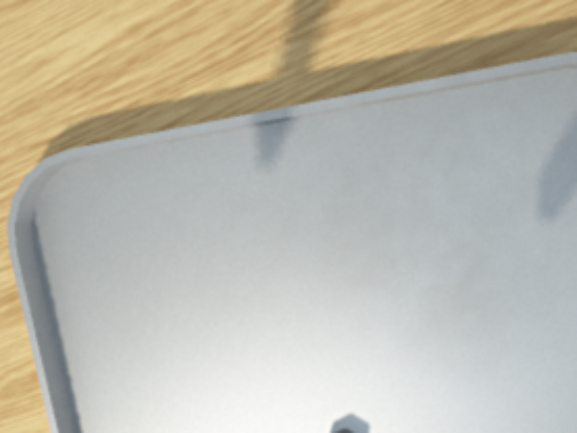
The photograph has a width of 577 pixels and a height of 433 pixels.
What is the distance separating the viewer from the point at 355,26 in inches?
9.63

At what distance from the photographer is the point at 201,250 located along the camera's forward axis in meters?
0.259

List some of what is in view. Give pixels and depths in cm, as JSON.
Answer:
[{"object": "tray", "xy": [392, 329], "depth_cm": 24.7}]

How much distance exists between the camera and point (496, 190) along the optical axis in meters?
0.236

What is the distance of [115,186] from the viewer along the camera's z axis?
0.264 m

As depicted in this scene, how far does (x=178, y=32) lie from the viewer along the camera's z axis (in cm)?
25.8

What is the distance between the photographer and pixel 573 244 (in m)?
0.232

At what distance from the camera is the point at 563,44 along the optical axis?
0.232 m
